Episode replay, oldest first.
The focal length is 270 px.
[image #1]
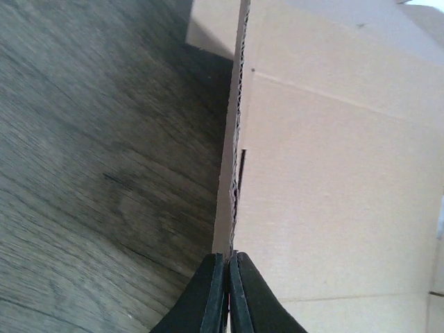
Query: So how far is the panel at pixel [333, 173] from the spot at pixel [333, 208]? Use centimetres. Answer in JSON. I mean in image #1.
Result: {"answer_cm": 3.2}
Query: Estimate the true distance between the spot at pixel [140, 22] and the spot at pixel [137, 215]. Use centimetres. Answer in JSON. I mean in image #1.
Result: {"answer_cm": 20.5}
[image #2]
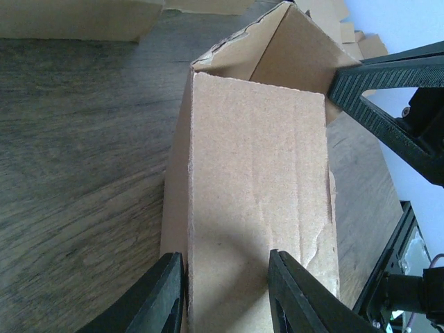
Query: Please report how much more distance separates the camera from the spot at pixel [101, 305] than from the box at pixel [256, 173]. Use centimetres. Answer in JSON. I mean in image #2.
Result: {"answer_cm": 11.4}
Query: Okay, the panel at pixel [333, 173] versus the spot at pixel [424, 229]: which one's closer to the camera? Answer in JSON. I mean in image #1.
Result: {"answer": "panel at pixel [333, 173]"}
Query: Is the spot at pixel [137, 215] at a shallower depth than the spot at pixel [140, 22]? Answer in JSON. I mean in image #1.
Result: {"answer": true}
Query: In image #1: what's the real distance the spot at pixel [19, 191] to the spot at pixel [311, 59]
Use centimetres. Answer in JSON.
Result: {"answer_cm": 24.6}
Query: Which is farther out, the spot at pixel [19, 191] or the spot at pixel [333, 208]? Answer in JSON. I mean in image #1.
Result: {"answer": "spot at pixel [333, 208]"}
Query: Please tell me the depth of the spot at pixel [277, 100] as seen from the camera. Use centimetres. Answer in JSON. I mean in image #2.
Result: {"answer_cm": 11.0}
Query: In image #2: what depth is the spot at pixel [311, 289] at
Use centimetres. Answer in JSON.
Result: {"answer_cm": 6.5}
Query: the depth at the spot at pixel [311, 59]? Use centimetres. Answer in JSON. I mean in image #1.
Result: {"answer_cm": 24.0}
